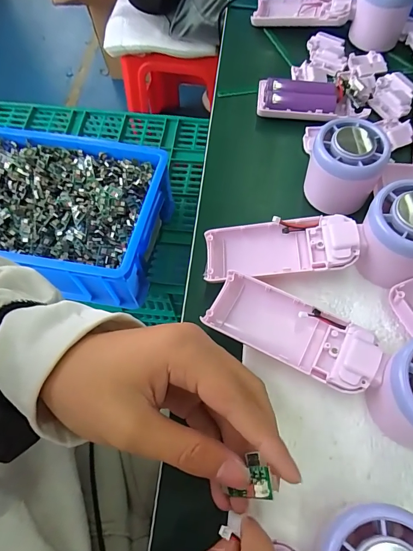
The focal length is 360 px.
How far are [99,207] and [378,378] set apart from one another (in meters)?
0.527

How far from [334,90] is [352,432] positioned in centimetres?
30.0

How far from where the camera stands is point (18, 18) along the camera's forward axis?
1693 mm

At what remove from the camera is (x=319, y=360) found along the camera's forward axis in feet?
0.695

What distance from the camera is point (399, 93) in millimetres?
344

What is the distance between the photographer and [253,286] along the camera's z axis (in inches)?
9.31

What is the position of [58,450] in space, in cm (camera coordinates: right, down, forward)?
(-12.1, 14.7, 30.5)

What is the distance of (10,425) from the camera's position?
0.780 feet

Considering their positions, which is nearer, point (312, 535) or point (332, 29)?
point (312, 535)

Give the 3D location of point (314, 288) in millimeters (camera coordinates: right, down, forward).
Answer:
(81, 11, 255)

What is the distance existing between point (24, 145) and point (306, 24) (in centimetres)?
51.8

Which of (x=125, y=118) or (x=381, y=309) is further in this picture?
(x=125, y=118)

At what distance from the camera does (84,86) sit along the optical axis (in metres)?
1.552

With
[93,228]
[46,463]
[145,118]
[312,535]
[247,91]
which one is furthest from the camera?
[145,118]

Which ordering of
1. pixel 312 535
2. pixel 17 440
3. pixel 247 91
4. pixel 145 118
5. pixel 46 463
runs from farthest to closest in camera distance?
1. pixel 145 118
2. pixel 247 91
3. pixel 46 463
4. pixel 17 440
5. pixel 312 535

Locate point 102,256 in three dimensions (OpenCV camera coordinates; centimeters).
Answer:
(-16.7, -2.8, 61.2)

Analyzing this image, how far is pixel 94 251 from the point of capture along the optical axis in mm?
611

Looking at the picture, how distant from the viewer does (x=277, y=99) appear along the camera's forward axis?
338 mm

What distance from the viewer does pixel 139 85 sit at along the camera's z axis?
97.1 cm

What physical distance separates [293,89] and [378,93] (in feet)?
0.289

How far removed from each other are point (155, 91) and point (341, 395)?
1428 mm

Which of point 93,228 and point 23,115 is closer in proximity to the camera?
point 93,228

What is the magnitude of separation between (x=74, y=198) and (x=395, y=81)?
0.492 metres
